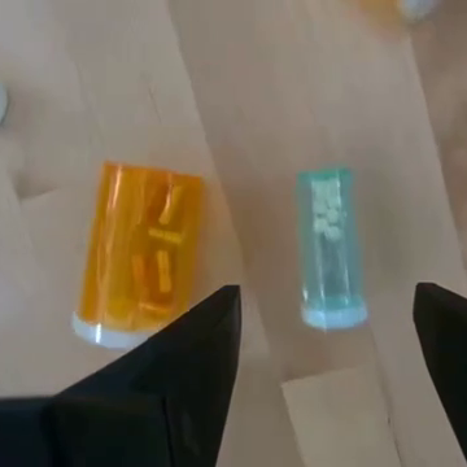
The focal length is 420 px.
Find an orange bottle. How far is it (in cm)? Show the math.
Position in the image: (144, 253)
Opposite edges: (89, 249), (194, 267)
Size in the image = √((194 − 89)² + (267 − 249)²) = 107 px
True size ≈ 4.1 cm
Depth = focal length × true size / size in the image = 420 × 4.1 / 107 = 16.1 cm
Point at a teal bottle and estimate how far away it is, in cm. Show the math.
Position in the image: (331, 247)
Opposite edges: (320, 170), (336, 328)
Size in the image = √((336 − 320)² + (328 − 170)²) = 159 px
True size ≈ 7.0 cm
Depth = focal length × true size / size in the image = 420 × 7.0 / 159 = 18.5 cm
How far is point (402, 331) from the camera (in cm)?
19.9
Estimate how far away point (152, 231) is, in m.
0.165
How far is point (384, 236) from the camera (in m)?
0.191
